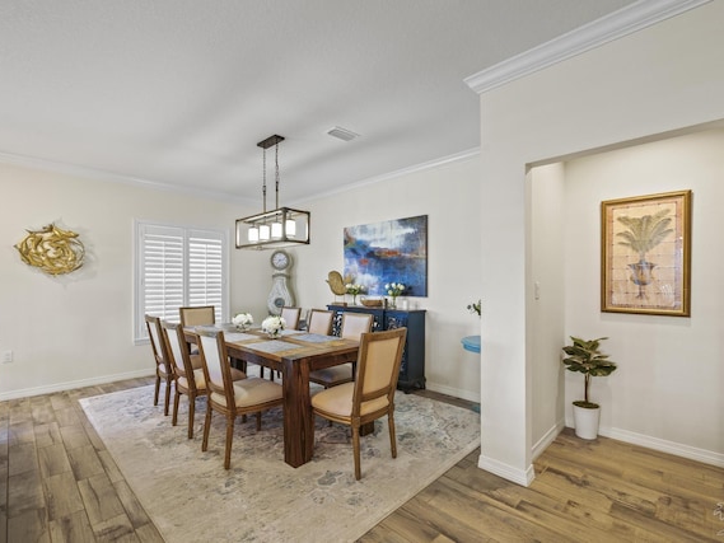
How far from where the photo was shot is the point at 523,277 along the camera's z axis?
2171 millimetres

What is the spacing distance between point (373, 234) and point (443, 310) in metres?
1.44

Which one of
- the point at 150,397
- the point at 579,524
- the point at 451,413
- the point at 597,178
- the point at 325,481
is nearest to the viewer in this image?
the point at 579,524

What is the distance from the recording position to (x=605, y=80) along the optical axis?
1.89 metres

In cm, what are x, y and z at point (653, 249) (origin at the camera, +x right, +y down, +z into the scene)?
(228, -17, 262)

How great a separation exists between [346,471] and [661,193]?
3094mm

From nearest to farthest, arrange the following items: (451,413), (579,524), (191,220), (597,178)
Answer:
(579,524), (597,178), (451,413), (191,220)

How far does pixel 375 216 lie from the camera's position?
15.7 feet

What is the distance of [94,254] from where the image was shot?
4.62m

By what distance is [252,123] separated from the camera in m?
3.11

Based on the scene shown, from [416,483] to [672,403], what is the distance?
6.61 feet

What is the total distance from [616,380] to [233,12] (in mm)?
3653

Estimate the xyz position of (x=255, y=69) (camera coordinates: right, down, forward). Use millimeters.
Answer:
(-687, -1316, 2303)

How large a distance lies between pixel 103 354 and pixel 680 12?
6.24m

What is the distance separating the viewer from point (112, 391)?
4.31 metres

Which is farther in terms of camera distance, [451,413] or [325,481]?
[451,413]

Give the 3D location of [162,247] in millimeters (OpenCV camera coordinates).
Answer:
(-2848, -349, 5148)

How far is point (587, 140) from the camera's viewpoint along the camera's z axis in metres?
1.94

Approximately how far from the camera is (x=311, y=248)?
5848 millimetres

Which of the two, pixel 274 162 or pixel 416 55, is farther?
pixel 274 162

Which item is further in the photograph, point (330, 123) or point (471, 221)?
point (471, 221)

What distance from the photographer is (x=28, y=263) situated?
419 cm

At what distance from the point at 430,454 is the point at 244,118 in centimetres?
310
